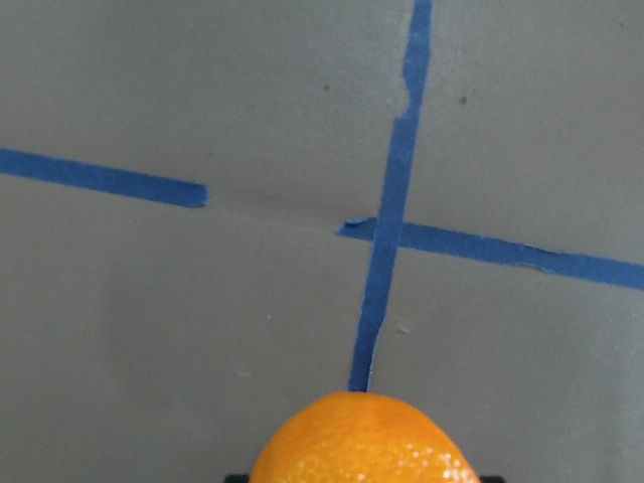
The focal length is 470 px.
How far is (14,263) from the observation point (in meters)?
0.18

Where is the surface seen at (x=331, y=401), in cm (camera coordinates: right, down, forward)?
(0.3, 5.4, 15.6)

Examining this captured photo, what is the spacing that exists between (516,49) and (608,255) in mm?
91

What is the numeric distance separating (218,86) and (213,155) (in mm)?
28

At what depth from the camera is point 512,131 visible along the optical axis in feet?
0.62

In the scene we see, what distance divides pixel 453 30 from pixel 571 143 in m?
0.07

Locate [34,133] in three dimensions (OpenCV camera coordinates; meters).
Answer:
(-0.114, -0.042, 0.183)

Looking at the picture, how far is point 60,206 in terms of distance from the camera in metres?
0.18

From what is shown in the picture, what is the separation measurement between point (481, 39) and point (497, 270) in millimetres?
94

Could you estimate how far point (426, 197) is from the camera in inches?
7.32

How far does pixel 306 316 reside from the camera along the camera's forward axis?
183mm

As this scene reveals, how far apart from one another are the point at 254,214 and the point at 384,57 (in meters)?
0.08

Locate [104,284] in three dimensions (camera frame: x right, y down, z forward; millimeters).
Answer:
(-85, 17, 181)

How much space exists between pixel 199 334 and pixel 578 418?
0.501 feet

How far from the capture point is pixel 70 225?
182 mm

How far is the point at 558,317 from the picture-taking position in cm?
18.5

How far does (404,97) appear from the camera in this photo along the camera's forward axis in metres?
0.19

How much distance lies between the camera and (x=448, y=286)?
18.4 cm
